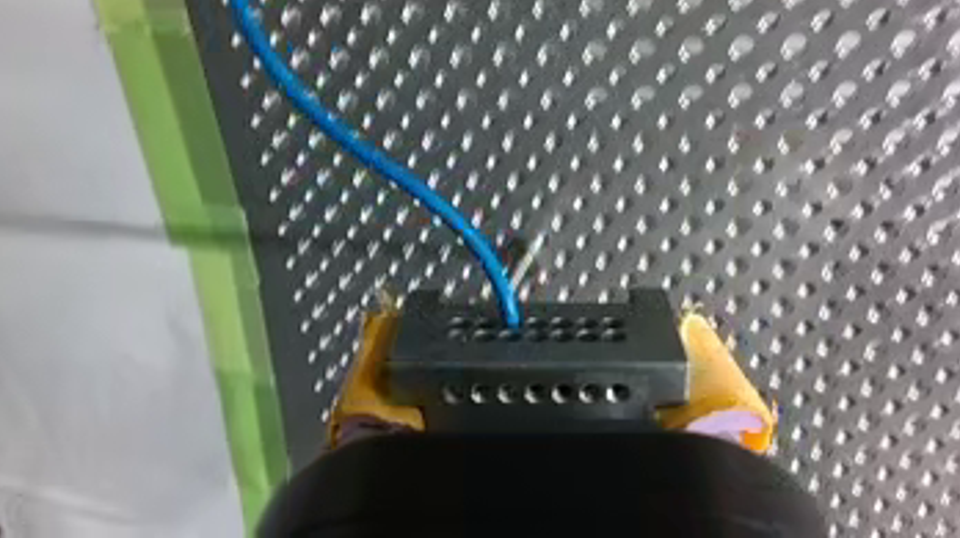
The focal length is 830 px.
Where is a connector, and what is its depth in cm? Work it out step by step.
Position in the image: (542, 354)
Edges: (387, 360), (685, 360)
Size in the image = 685 − 387 = 298 px
Actual size ≈ 4.0 cm
Depth = focal length × actual size / size in the image = 830 × 4.0 / 298 = 11.1 cm
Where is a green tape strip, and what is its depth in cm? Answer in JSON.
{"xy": [194, 153], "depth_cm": 43.0}
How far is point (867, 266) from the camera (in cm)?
36.1
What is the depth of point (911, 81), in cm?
32.4
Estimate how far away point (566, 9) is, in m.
0.347
